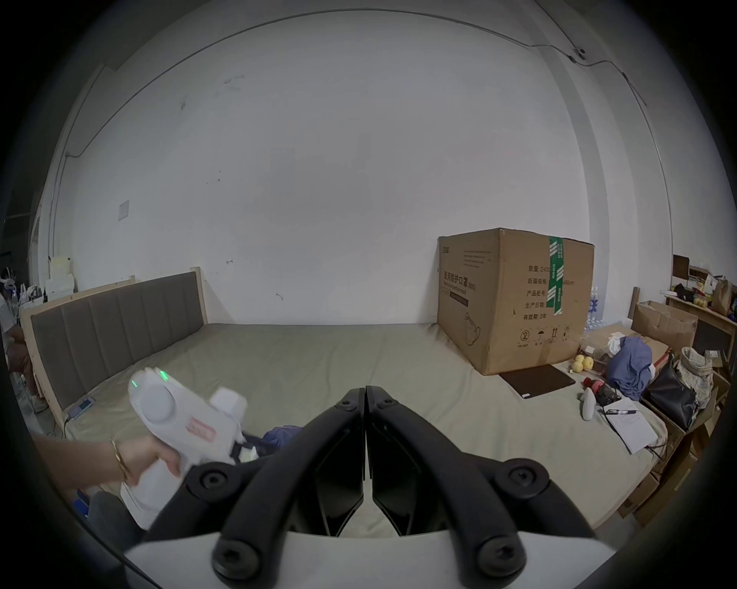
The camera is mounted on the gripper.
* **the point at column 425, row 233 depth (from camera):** 113.8 centimetres
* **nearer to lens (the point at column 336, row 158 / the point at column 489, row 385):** The point at column 489, row 385
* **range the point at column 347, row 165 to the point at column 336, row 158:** 7.8 centimetres
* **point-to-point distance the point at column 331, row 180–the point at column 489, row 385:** 118.3 centimetres
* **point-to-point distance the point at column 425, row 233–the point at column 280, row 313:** 94.3 centimetres
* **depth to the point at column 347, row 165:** 105.3 centimetres
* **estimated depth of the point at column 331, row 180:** 107.0 centimetres
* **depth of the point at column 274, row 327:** 114.6 centimetres
